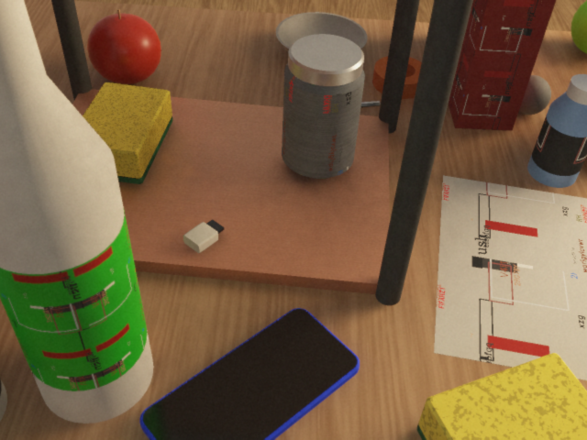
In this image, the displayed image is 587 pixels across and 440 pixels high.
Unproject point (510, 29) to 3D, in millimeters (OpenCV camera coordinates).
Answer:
(204, -179, 612)

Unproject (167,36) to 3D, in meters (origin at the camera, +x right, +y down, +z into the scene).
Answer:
(-0.153, -0.223, 0.803)

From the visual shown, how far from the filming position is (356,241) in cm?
55.0

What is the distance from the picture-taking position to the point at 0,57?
275 mm

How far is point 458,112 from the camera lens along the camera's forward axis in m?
0.682

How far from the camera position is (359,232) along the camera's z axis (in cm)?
55.8

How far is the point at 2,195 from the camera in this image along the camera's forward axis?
0.304 meters

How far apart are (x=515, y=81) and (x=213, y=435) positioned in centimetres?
45.1

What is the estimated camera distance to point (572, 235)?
0.584 metres

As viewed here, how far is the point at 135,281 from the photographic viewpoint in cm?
39.9

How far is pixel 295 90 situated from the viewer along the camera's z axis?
0.544m

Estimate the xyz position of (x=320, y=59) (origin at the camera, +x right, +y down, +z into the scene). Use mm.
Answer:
(22, -132, 537)

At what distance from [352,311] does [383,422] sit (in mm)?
96

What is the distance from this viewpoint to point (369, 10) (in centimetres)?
237.4

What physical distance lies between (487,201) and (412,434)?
0.257m

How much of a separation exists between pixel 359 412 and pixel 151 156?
30.1cm

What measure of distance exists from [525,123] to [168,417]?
1.608 ft
